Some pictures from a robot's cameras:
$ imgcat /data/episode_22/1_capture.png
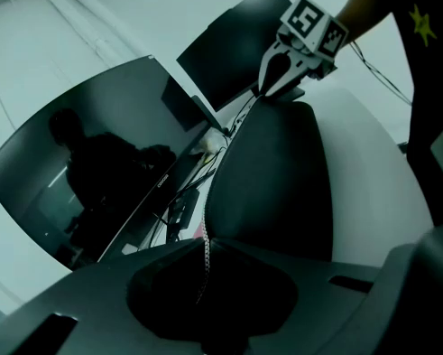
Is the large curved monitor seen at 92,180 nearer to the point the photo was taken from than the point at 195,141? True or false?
true
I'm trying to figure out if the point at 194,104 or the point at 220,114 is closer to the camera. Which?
the point at 194,104
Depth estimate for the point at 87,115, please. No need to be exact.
216 millimetres
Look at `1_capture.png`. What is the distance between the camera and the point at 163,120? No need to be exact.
369 millimetres
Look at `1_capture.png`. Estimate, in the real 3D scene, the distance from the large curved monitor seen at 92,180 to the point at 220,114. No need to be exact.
798 millimetres
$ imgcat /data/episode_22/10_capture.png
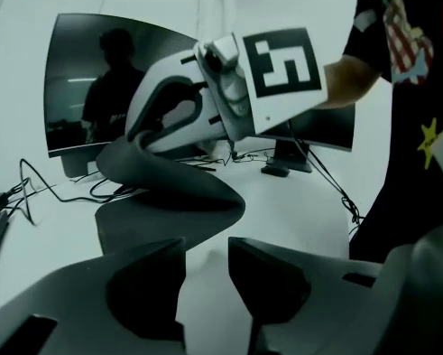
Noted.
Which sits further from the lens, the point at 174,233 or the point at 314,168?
the point at 314,168
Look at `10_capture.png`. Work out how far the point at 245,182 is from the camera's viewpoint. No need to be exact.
408 millimetres
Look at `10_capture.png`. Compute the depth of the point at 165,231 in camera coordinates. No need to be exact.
185 millimetres
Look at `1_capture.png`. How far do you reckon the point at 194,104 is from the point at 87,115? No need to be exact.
356 millimetres
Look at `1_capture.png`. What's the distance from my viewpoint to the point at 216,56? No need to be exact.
458 millimetres
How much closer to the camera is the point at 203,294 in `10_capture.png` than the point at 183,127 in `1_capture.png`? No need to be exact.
309 millimetres
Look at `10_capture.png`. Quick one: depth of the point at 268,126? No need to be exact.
101 millimetres
